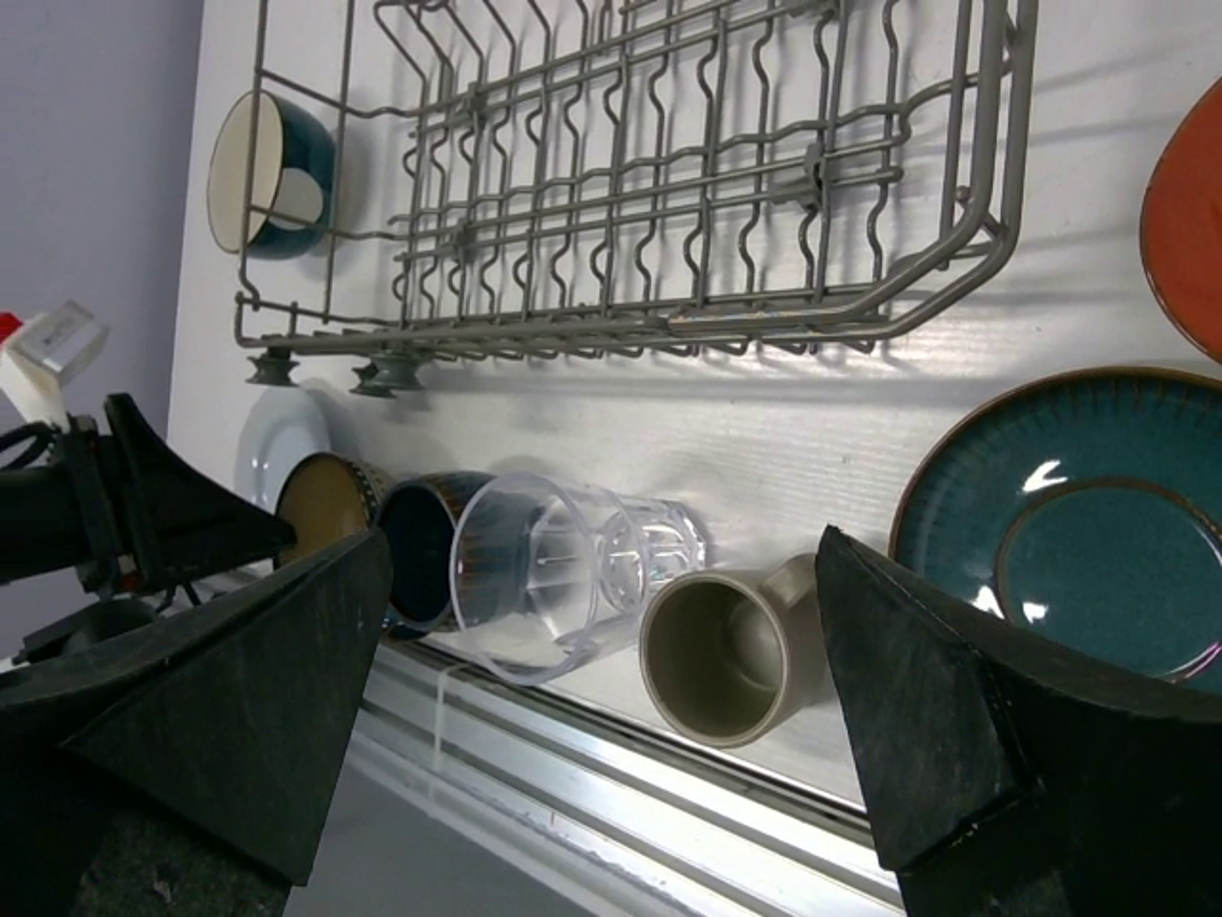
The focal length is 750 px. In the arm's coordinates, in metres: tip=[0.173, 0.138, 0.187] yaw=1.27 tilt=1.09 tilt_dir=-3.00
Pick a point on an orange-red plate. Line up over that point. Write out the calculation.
Orange-red plate: pixel (1180, 211)
Spot straight below the gripper: (902, 521)
Offset right in the image ≈ 0.088 m
Offset up in the image ≈ 0.097 m
Image right, in the arm's axes = (cos(yaw), sin(yaw)) = (cos(1.27), sin(1.27)) = (0.296, 0.955)
Image up, in the arm's axes = (-sin(yaw), cos(yaw)) = (-0.955, 0.296)
Move = offset right × image right + offset up × image up = 0.088 × (0.296, 0.955) + 0.097 × (-0.955, 0.296) = (-0.067, 0.113) m
Goal = tip + move = (0.173, 0.138) + (-0.067, 0.113) = (0.106, 0.251) m
Distance to move = √((-0.067)² + 0.113²) = 0.131 m
Already lined up (within 0.02 m)? 0.131 ≥ 0.02, so no
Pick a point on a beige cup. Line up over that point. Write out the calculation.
Beige cup: pixel (732, 639)
Spot straight below the gripper: (902, 521)
Offset right in the image ≈ -0.076 m
Offset up in the image ≈ -0.053 m
Image right, in the arm's axes = (cos(yaw), sin(yaw)) = (cos(1.27), sin(1.27)) = (0.296, 0.955)
Image up, in the arm's axes = (-sin(yaw), cos(yaw)) = (-0.955, 0.296)
Move = offset right × image right + offset up × image up = -0.076 × (0.296, 0.955) + (-0.053) × (-0.955, 0.296) = (0.028, -0.088) m
Goal = tip + move = (0.173, 0.138) + (0.028, -0.088) = (0.201, 0.050) m
Distance to move = √(0.028² + (-0.088)²) = 0.092 m
Already lined up (within 0.02 m)? 0.092 ≥ 0.02, so no
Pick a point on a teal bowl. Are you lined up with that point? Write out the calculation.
Teal bowl: pixel (1062, 511)
Spot straight below the gripper: (902, 521)
Offset right in the image ≈ 0.052 m
Offset up in the image ≈ 0.004 m
Image right, in the arm's axes = (cos(yaw), sin(yaw)) = (cos(1.27), sin(1.27)) = (0.296, 0.955)
Image up, in the arm's axes = (-sin(yaw), cos(yaw)) = (-0.955, 0.296)
Move = offset right × image right + offset up × image up = 0.052 × (0.296, 0.955) + 0.004 × (-0.955, 0.296) = (0.012, 0.051) m
Goal = tip + move = (0.173, 0.138) + (0.012, 0.051) = (0.185, 0.189) m
Distance to move = √(0.012² + 0.051²) = 0.052 m
Lined up (within 0.02 m)? 0.052 ≥ 0.02, so no
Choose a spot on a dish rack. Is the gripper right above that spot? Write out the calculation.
Dish rack: pixel (638, 176)
Spot straight below the gripper: (902, 521)
Offset right in the image ≈ -0.131 m
Offset up in the image ≈ 0.170 m
Image right, in the arm's axes = (cos(yaw), sin(yaw)) = (cos(1.27), sin(1.27)) = (0.296, 0.955)
Image up, in the arm's axes = (-sin(yaw), cos(yaw)) = (-0.955, 0.296)
Move = offset right × image right + offset up × image up = -0.131 × (0.296, 0.955) + 0.170 × (-0.955, 0.296) = (-0.201, -0.075) m
Goal = tip + move = (0.173, 0.138) + (-0.201, -0.075) = (-0.028, 0.063) m
Distance to move = √((-0.201)² + (-0.075)²) = 0.215 m
Lined up (within 0.02 m)? 0.215 ≥ 0.02, so no
